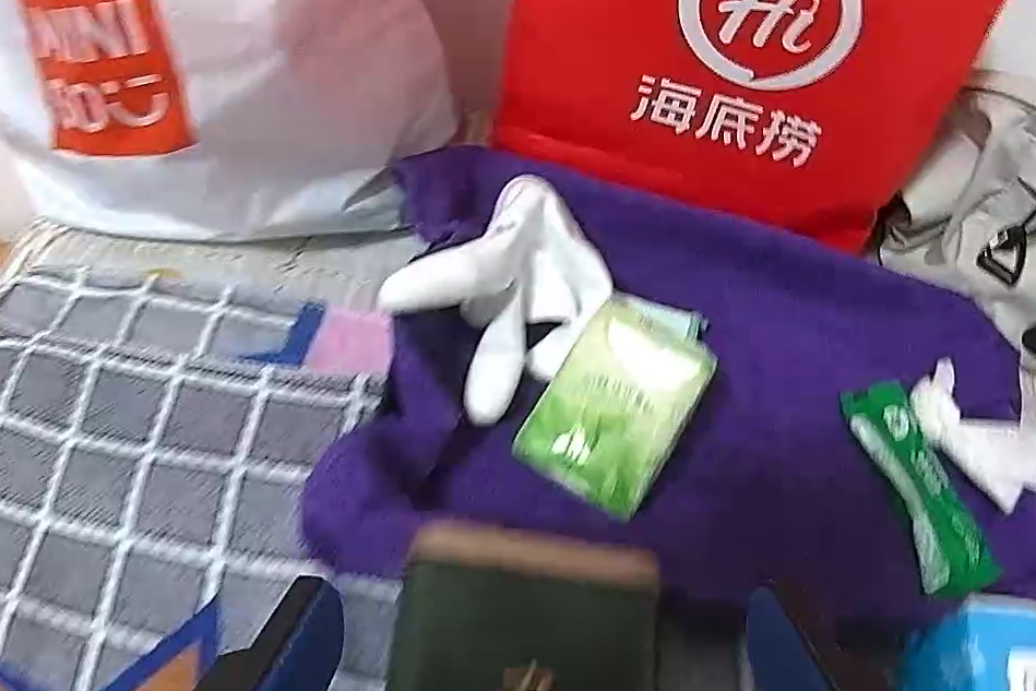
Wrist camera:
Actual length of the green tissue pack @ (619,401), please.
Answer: Approx. 3.0 inches
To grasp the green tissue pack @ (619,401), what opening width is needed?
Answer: Approx. 2.1 inches
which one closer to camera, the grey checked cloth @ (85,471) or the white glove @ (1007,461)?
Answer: The grey checked cloth
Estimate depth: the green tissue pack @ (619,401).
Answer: Approx. 10.3 inches
